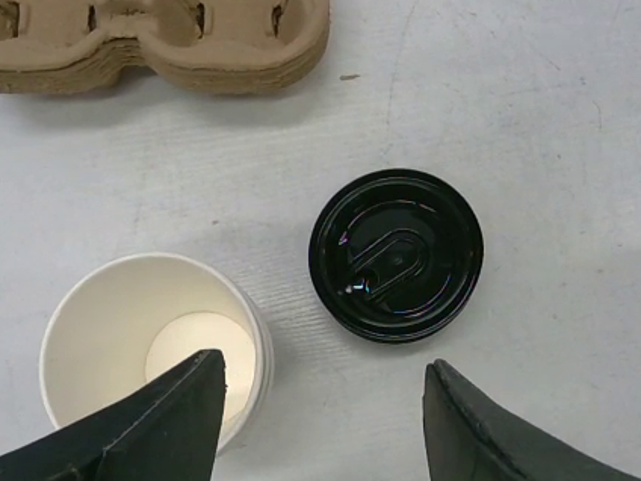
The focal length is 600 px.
<question>Turn the photo upside down with a half-turn. Is the lidless tan paper cup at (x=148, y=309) then to the left or right of the black lid?</question>
<answer>Right.</answer>
<question>Where would the brown cup carrier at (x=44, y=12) land, bottom or top, once the image is given a quarter-turn clockwise?</question>
<answer>Top.</answer>
<question>Turning the image 90 degrees counterclockwise, in which half would the lidless tan paper cup land, top or bottom?</question>
<answer>Bottom.</answer>
<question>Which should a helper touch first if told to work through the objects from right to left in this photo, the black lid or the brown cup carrier?</question>
<answer>The black lid.</answer>
